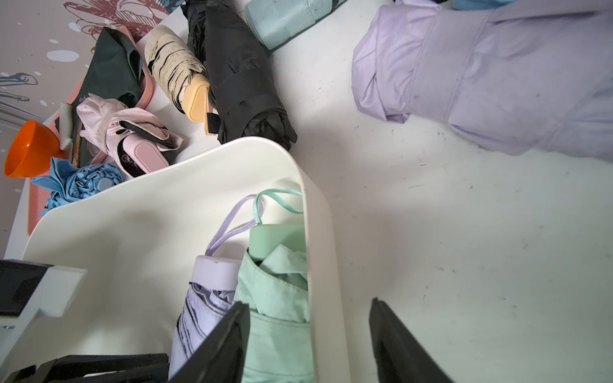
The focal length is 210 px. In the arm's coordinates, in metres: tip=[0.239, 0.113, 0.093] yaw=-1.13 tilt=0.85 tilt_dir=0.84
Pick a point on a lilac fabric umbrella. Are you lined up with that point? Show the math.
Lilac fabric umbrella: at (507, 72)
Spot straight below the gripper: (352, 290)
Offset right in the picture ≈ 0.104 m
Offset up in the picture ≈ 0.113 m
Picture right, in the arm's axes = (cos(yaw), sin(yaw)) = (cos(-1.13), sin(-1.13)) = (0.427, -0.904)
Picture up, in the arm's axes = (-sin(yaw), cos(yaw)) = (0.904, 0.427)
Move = offset right · picture right + offset up · picture up = 0.104 · (0.427, -0.904) + 0.113 · (0.904, 0.427) = (0.147, -0.046) m
New position = tip + move = (0.239, 0.113) + (0.147, -0.046) = (0.386, 0.067) m
Distance to move = √(0.147² + (-0.046)²) = 0.154 m
Lined up (within 0.02 m)? 0.154 ≥ 0.02, so no
